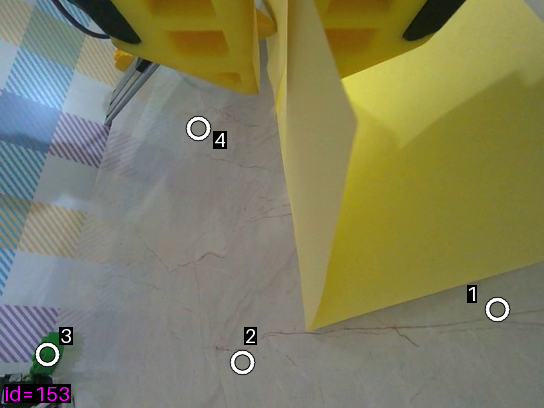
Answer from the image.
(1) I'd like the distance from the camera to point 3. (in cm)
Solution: approx. 41.1cm
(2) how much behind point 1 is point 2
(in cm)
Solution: approx. 6.6cm
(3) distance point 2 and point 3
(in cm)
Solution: approx. 39.9cm
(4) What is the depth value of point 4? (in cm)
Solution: approx. 25.6cm
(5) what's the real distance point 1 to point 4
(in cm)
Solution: approx. 22.6cm
